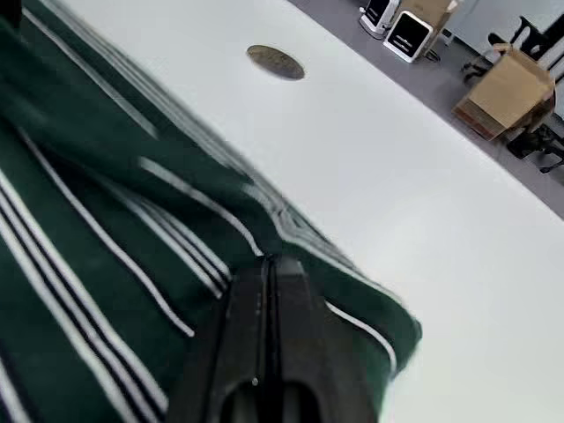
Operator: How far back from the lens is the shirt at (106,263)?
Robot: ~113 millimeters
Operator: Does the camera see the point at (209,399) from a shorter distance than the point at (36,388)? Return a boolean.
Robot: True
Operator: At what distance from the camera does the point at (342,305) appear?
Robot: ~111 millimeters
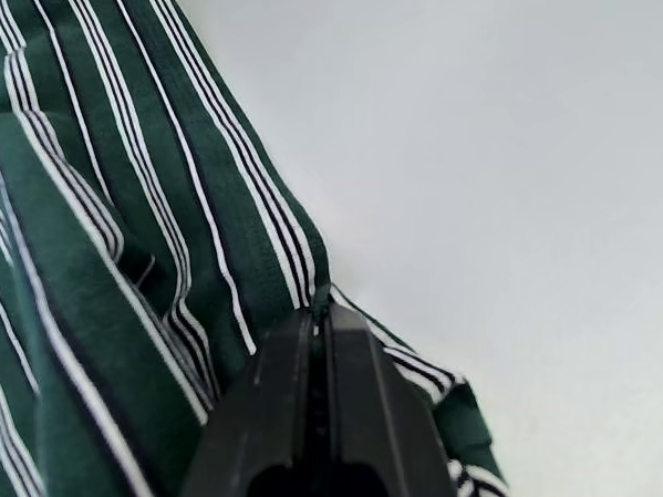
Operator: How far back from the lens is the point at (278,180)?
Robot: ~123 millimeters
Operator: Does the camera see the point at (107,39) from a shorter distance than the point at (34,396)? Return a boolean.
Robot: False
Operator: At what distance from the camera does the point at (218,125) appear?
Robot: ~136 millimeters
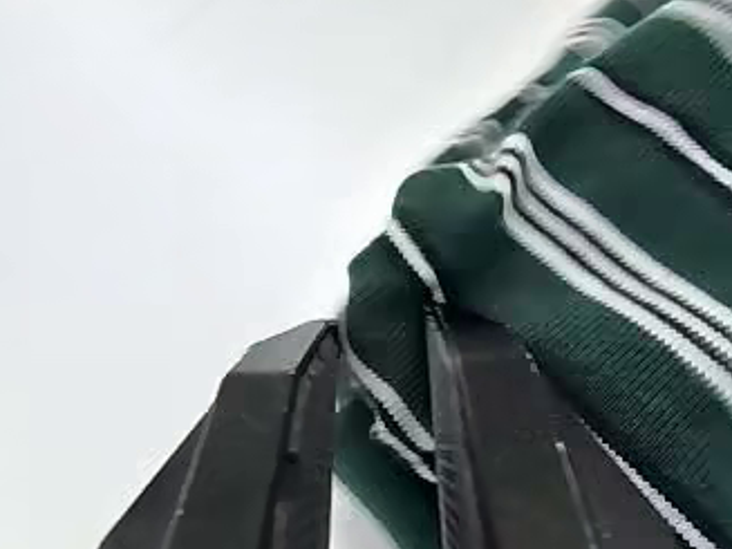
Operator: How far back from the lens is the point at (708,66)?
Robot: ~103 millimeters
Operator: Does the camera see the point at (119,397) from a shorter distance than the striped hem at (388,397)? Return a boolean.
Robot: False
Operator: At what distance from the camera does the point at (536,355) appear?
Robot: ~94 millimeters
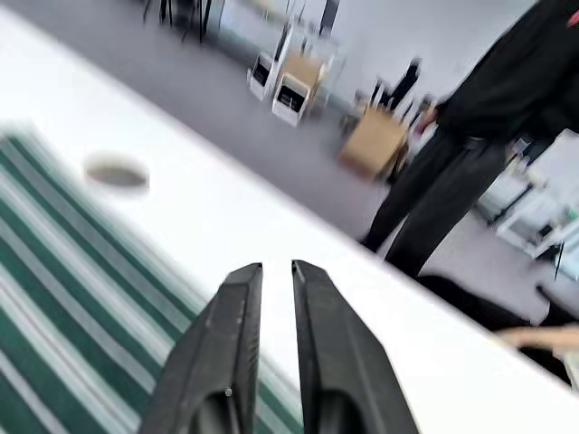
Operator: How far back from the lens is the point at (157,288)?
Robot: ~199 millimeters
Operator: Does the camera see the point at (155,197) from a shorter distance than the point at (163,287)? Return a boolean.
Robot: False
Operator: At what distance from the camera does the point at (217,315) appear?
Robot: ~68 millimeters
